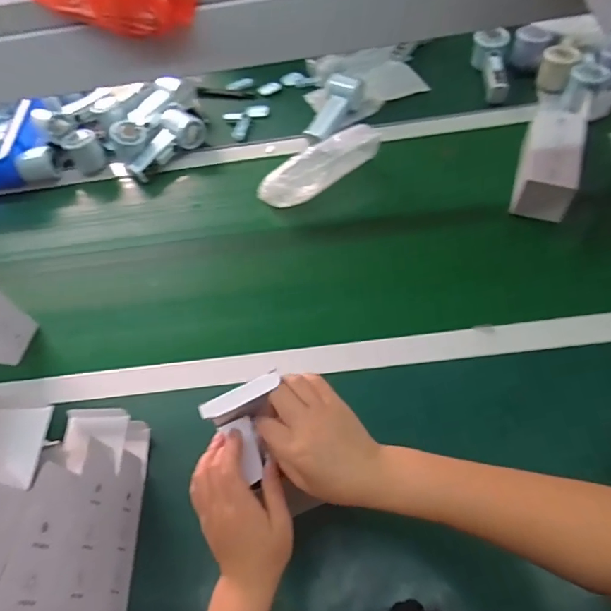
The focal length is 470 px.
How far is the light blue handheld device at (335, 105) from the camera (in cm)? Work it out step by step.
Edges: (343, 74), (311, 145)
True span ≈ 14.5 cm
Span in the image = √((343 - 311)² + (145 - 74)²) = 78 px
Distance from the camera = focal length · true span / span in the image = 470 · 14.5 / 78 = 87.4 cm
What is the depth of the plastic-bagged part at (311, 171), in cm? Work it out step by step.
Edges: (263, 202), (374, 128)
True span ≈ 22.2 cm
Span in the image = √((374 - 263)² + (202 - 128)²) = 133 px
Distance from the camera = focal length · true span / span in the image = 470 · 22.2 / 133 = 78.5 cm
